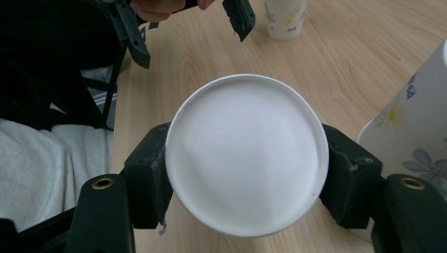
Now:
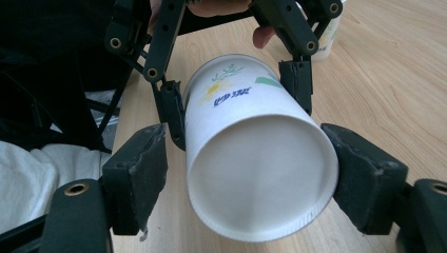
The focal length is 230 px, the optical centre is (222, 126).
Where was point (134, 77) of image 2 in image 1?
[127, 60]
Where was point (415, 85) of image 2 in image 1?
[368, 61]
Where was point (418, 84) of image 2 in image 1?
[370, 60]
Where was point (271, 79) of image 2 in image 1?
moved
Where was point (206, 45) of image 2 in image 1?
[190, 26]
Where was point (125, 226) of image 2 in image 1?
on the gripper
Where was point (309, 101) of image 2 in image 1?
moved
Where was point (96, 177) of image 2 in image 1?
[103, 150]
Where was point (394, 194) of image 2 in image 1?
on the gripper
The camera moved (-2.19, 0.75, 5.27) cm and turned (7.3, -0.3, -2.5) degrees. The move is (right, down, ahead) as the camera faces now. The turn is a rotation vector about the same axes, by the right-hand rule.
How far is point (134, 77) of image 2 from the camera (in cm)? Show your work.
In image 1: (127, 60)
Lens distortion: small
With the camera's turn undone = (127, 60) rotated by (-7.3, 0.3, 2.5) degrees = (133, 87)
Disparity in y = 87 - 77 = 10 px
Pixels from centre = 87 - 126 = -39 px
Depth = (focal length × move down - pixels from centre × move ahead) / disparity = (230 × 0.75 - (-39) × 5.27) / 10 = (172.5 - (-205.53)) / 10 = 378.03 / 10 = 37.8 cm
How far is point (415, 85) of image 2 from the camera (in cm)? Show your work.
In image 1: (368, 61)
Lens distortion: small
With the camera's turn undone = (368, 61) rotated by (-7.3, 0.3, 2.5) degrees = (368, 98)
Disparity in x = 368 - 415 = -47 px
Pixels from centre = 368 - 222 = 146 px
Depth = (focal length × move right - pixels from centre × move ahead) / disparity = (230 × (-2.19) - 146 × 5.27) / (-47) = (-503.7 - 769.42) / (-47) = -1273.12 / (-47) = 27.1 cm
